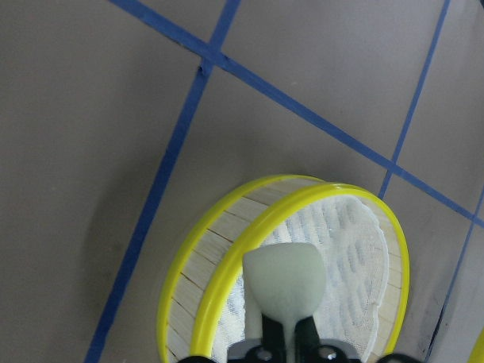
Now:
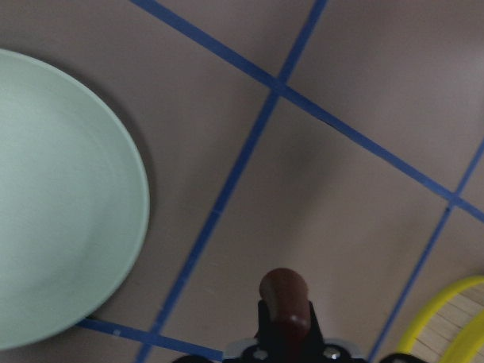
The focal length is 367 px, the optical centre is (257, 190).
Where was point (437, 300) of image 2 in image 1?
[208, 213]
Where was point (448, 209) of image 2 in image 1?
[203, 69]
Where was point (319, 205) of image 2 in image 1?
out of view
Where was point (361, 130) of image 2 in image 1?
out of view
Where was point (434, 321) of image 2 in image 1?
[198, 243]
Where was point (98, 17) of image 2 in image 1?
out of view
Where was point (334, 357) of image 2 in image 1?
on the gripper
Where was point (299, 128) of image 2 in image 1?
out of view
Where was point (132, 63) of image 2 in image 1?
out of view
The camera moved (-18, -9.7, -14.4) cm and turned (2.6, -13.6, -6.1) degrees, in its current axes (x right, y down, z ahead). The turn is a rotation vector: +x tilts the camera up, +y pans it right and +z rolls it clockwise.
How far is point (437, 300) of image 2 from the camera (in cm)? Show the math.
Match in image 1: (208, 213)
Lens distortion: small
With the camera's turn undone = (208, 213) rotated by (-2.6, 13.6, 6.1) degrees = (292, 229)
Shift in x = 292 - 437 = -145 px
Pixels from centre = 292 - 257 = 35 px
Depth = (focal length * move right - pixels from centre * move ahead) / shift = (367 * (-18) - 35 * (-14.4)) / (-145) = (-6606 - (-504)) / (-145) = -6102 / (-145) = 42.1 cm
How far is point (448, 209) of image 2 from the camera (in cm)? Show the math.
Match in image 1: (203, 69)
Lens distortion: small
With the camera's turn undone = (203, 69) rotated by (-2.6, 13.6, 6.1) degrees = (303, 87)
Shift in x = 303 - 448 = -145 px
Pixels from centre = 303 - 257 = 46 px
Depth = (focal length * move right - pixels from centre * move ahead) / shift = (367 * (-18) - 46 * (-14.4)) / (-145) = (-6606 - (-662.4)) / (-145) = -5943.6 / (-145) = 41.0 cm
